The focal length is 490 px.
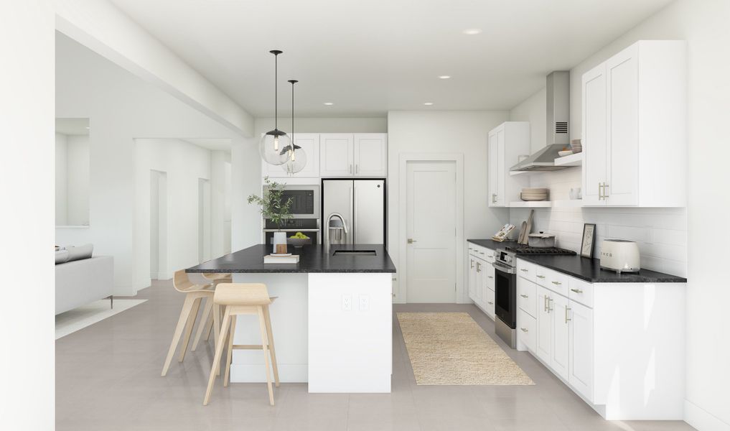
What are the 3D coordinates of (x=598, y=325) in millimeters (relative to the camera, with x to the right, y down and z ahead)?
(1496, 702, 3156)

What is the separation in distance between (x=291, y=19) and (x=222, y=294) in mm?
2090

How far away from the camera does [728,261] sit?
2.80 metres

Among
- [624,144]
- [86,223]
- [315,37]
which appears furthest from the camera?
[86,223]

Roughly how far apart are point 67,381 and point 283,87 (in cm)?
366

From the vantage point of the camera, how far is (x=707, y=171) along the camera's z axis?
301 cm

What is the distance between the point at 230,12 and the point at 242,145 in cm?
426

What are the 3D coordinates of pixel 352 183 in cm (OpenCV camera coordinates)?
(-17, -46, 703)

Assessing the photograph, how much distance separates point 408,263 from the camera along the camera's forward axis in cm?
710

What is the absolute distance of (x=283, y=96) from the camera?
20.4 ft

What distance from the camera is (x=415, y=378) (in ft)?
12.9

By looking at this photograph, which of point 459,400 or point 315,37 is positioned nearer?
point 459,400

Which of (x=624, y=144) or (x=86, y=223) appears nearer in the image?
(x=624, y=144)

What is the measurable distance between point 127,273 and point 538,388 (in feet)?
20.7

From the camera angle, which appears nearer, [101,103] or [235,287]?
[235,287]

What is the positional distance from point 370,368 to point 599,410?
1.57 metres

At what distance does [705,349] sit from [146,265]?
7.71m

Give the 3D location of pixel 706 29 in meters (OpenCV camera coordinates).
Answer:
(2.10, -1.14, 3.02)

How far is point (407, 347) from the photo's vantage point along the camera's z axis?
15.7 feet

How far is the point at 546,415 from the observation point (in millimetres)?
3240

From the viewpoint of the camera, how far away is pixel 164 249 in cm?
935

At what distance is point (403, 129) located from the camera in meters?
7.05

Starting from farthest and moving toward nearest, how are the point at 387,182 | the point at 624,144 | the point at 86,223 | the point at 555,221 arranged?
the point at 86,223 > the point at 387,182 > the point at 555,221 > the point at 624,144
